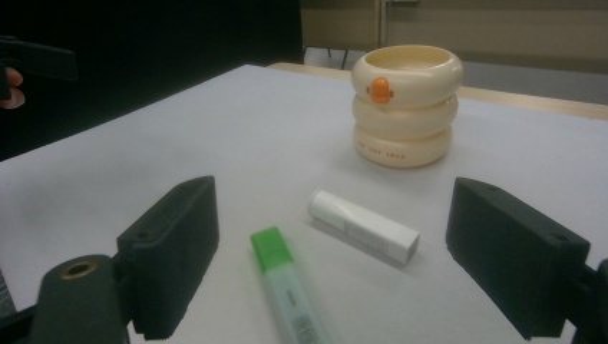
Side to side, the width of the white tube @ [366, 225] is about 2.4 centimetres.
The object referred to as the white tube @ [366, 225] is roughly 9.0 centimetres long.
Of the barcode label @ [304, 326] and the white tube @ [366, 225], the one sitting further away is the white tube.
